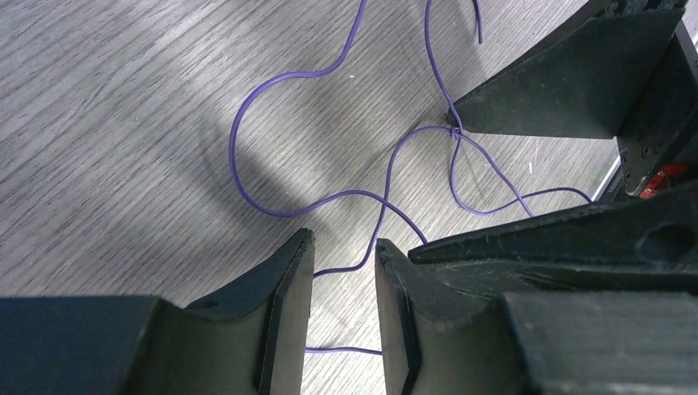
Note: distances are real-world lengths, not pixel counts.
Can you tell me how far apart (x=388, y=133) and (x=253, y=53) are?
0.071 metres

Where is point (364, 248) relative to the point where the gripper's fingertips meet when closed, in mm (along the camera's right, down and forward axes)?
(11, 6, 25)

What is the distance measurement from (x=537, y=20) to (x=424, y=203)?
14.1 centimetres

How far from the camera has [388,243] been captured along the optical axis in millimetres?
125

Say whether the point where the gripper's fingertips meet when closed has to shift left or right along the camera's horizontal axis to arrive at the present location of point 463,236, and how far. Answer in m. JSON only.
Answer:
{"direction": "right", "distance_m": 0.040}

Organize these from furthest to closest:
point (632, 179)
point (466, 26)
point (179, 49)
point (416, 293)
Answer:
point (466, 26), point (632, 179), point (179, 49), point (416, 293)

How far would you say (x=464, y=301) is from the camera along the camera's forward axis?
0.078 metres

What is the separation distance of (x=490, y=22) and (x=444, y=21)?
0.038 metres

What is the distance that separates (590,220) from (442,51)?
4.80 inches

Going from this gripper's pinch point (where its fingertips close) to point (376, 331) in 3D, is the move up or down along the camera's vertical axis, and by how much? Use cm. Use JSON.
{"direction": "down", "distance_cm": 5.3}

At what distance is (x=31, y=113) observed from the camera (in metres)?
0.095

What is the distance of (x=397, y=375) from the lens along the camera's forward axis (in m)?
0.075

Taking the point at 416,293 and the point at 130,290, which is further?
the point at 130,290

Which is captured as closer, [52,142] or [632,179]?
[52,142]

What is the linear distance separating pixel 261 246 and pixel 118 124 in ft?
0.212

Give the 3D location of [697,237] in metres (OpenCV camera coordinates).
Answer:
(0.067, 0.007, 0.067)

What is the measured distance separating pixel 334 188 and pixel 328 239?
23 mm

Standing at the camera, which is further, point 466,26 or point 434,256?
point 466,26

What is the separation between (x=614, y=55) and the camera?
0.139m

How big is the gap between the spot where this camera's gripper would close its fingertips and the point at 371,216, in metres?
0.029

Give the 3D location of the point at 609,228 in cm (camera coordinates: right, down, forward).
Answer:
(6.0, 0.7, 8.2)

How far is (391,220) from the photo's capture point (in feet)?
0.593

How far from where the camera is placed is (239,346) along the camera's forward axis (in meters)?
0.051

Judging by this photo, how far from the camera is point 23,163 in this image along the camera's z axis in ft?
0.314

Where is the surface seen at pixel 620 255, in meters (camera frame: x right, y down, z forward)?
(0.059, 0.012, 0.077)

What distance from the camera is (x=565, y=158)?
0.913ft

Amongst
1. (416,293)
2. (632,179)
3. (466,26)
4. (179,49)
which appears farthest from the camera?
(466,26)
